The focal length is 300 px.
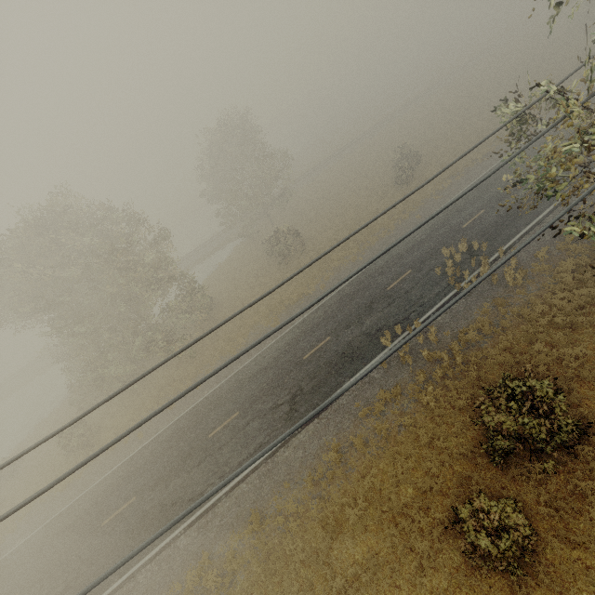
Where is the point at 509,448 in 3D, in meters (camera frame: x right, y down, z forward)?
(7.07, 5.05, 9.95)

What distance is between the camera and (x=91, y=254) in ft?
65.5

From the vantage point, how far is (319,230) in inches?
1256

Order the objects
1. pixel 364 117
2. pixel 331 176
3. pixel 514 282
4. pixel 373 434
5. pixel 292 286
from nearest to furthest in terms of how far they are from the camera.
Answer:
pixel 373 434, pixel 514 282, pixel 292 286, pixel 331 176, pixel 364 117

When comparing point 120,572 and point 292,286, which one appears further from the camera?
point 292,286

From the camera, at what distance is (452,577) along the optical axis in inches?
378

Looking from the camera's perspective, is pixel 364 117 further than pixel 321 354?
Yes

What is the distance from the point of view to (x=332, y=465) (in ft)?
45.1

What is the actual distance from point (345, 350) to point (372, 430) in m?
5.10

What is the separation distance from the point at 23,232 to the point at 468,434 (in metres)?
26.7

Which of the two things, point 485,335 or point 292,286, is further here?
point 292,286

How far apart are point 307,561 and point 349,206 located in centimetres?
3063

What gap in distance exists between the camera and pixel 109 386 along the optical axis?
24281 millimetres

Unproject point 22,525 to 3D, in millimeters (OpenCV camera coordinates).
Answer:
(-18786, 15607, 20344)

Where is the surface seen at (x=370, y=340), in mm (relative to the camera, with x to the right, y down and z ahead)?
(4366, 2586, 17797)

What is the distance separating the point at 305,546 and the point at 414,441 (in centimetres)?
620

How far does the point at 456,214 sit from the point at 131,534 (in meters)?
29.2

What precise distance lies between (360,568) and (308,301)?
16431 millimetres

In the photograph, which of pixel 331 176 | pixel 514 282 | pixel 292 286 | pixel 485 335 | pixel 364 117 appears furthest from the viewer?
pixel 364 117
